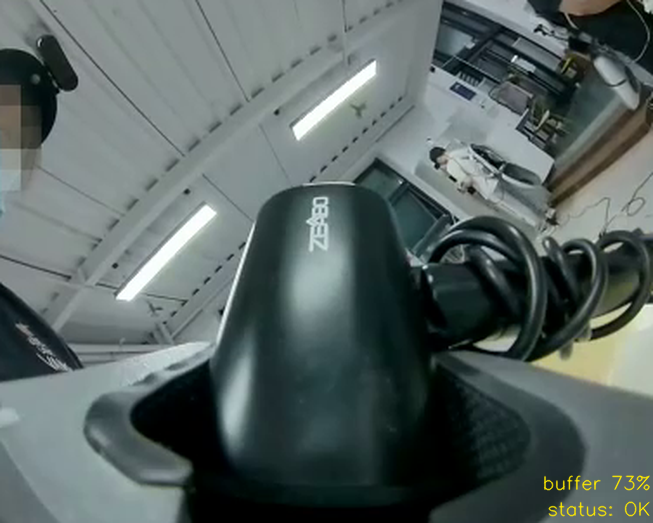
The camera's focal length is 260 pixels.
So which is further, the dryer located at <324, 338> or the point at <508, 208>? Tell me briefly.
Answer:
It's the point at <508, 208>.
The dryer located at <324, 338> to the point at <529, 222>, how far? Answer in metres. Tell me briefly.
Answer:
Roughly 3.40 m.
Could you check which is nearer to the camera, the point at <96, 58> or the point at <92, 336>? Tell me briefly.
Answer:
Pretty sure it's the point at <96, 58>.
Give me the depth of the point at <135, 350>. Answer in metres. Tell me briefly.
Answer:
The camera is 2.90 m from the point at <135, 350>.
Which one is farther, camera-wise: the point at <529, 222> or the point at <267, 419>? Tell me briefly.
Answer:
It would be the point at <529, 222>.
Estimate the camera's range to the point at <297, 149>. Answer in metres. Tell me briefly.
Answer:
Around 3.06 m.
